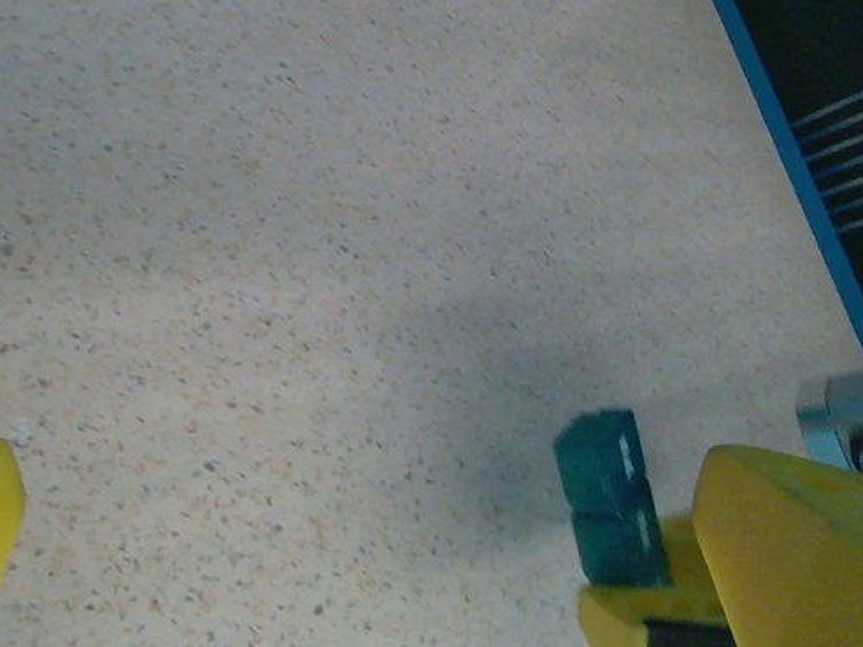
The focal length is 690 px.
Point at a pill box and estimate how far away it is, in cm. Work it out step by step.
Pixel: (609, 502)
Opposite edges: (590, 413), (628, 584)
Size in the image = √((628 - 590)² + (584 - 413)²) = 175 px
Physical size ≈ 6.0 cm
Depth = focal length × physical size / size in the image = 690 × 6.0 / 175 = 23.7 cm
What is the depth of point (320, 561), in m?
0.286
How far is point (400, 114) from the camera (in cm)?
40.0
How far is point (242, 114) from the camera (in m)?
0.345
